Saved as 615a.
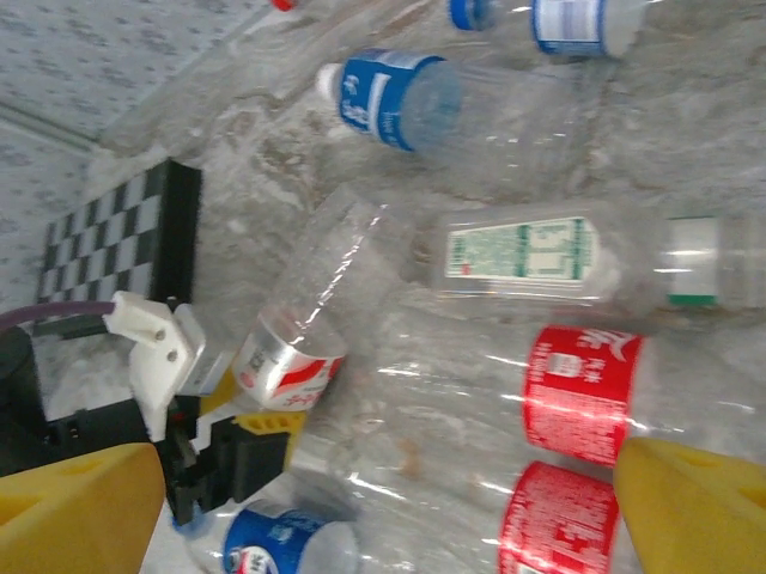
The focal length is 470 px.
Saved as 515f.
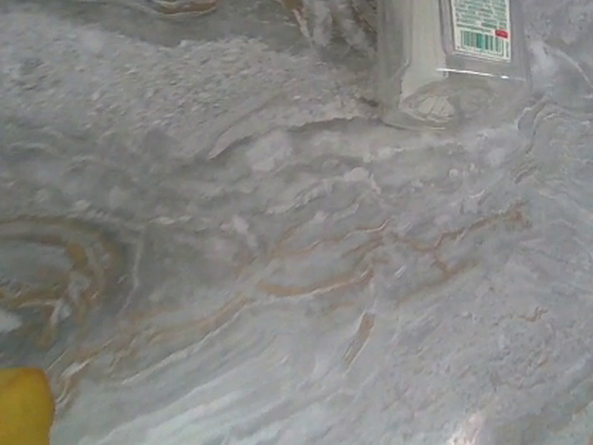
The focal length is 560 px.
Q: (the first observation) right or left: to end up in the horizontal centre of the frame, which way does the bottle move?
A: Left.
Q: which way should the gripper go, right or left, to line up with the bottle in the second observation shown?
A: Right.
